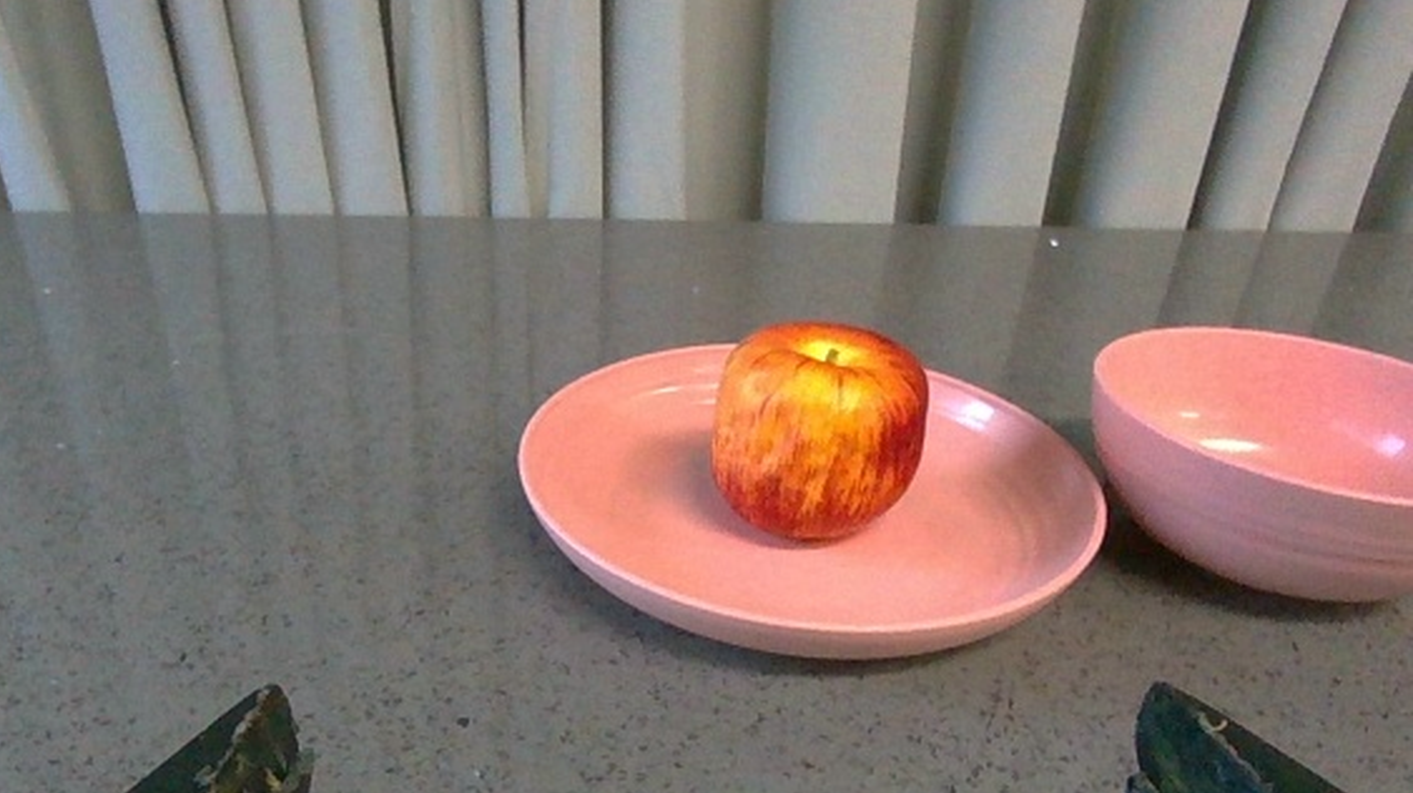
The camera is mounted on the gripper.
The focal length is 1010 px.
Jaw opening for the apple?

About 6.6 cm, judging by the image.

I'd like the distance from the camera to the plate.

Somewhere near 32.7 cm.

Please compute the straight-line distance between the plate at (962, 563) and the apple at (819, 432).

The distance is about 7.2 cm.

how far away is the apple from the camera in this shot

Roughly 29.9 cm from the viewpoint.

